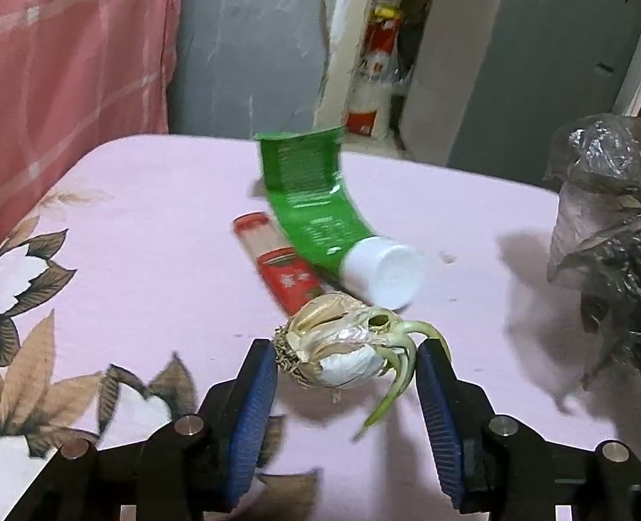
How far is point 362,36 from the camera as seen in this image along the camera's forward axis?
0.513m

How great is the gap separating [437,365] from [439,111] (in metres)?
1.103

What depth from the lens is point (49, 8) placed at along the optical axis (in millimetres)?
164

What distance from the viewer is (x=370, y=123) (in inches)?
56.58

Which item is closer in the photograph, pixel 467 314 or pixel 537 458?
pixel 537 458

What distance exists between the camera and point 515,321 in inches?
7.62

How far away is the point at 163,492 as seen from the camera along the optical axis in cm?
5.7

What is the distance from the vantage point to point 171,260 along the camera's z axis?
0.192 metres

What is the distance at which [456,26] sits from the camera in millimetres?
922

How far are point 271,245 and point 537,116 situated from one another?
993 mm

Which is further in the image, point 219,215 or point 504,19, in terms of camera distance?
point 504,19

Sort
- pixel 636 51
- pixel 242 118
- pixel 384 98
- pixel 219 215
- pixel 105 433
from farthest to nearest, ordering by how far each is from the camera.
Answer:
pixel 384 98, pixel 636 51, pixel 242 118, pixel 219 215, pixel 105 433

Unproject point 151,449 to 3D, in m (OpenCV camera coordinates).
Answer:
(-0.034, 0.037, 0.067)

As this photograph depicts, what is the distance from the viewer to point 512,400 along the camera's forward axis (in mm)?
155

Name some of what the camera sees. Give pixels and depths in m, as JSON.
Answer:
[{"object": "pink floral cloth", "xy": [147, 235], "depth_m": 0.202}, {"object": "sprouted garlic bulb", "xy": [341, 350], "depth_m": 0.109}]

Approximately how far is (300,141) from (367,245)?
0.094 meters

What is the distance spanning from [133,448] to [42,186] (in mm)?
230

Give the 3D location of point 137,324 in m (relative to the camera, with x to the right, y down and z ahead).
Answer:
(-0.081, 0.028, 0.159)
